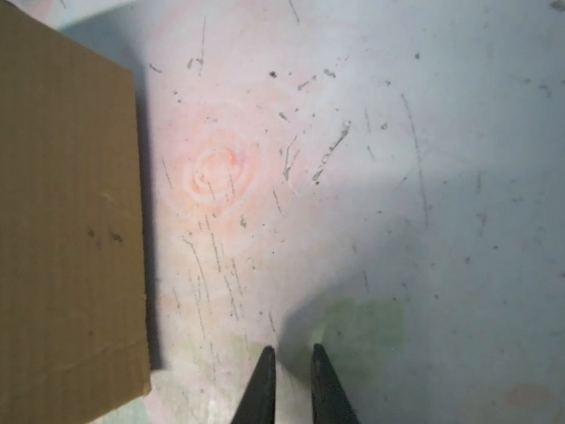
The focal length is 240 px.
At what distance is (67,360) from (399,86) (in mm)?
161

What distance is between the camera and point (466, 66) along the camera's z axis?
92 mm

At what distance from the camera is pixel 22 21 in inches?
3.67

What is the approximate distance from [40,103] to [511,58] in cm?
17.5

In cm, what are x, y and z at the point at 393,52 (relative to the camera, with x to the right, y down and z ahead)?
(4.6, -6.2, 10.1)

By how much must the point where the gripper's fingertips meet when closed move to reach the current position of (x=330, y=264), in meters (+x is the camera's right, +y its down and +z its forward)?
(0.018, -0.034, 0.006)

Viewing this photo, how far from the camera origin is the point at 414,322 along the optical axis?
0.087 metres

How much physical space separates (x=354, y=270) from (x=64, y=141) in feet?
0.408

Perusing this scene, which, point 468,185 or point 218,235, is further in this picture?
point 218,235

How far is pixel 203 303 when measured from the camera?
112 millimetres

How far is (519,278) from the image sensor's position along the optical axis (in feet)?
0.260

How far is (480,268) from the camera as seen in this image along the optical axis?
0.272 feet

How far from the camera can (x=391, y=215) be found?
0.094 metres

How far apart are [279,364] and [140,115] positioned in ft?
0.458

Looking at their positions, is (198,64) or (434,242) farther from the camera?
(198,64)

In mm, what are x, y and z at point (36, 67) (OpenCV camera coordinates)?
(-91, -50, 94)

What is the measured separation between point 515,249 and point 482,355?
0.037 meters

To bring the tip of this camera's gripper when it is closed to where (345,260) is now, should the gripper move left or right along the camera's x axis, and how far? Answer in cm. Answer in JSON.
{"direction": "right", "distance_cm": 2.4}

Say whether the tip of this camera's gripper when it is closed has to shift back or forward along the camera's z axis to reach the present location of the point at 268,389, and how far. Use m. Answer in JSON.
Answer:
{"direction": "back", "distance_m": 0.021}

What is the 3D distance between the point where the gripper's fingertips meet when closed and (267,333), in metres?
0.014

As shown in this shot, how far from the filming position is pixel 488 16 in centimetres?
9.2

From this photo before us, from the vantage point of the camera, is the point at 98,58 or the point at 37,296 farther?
the point at 98,58

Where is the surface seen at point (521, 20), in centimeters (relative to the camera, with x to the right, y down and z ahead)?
(8.9, -6.6, 8.9)

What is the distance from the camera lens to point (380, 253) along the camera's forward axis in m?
0.093
